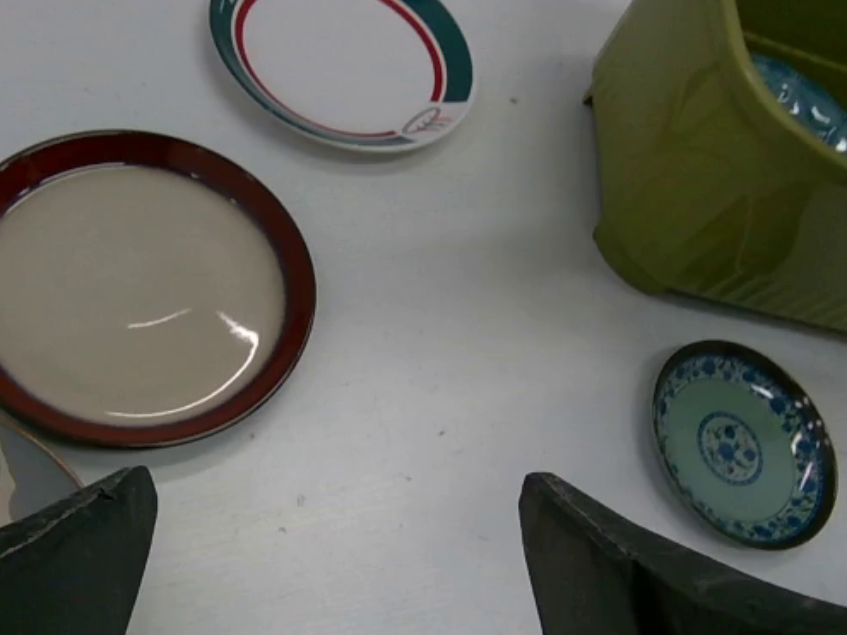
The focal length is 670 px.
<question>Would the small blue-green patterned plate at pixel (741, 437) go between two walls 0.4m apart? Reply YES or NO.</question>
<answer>YES.</answer>
